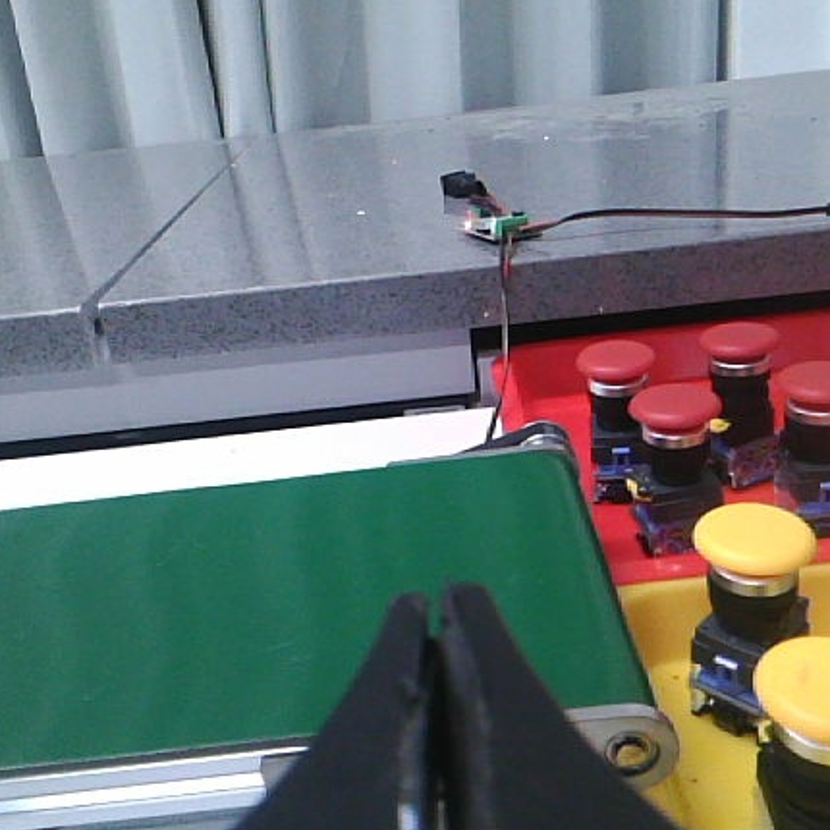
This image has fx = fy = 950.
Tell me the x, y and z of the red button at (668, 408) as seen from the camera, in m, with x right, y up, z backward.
(0.102, -0.002, -0.403)
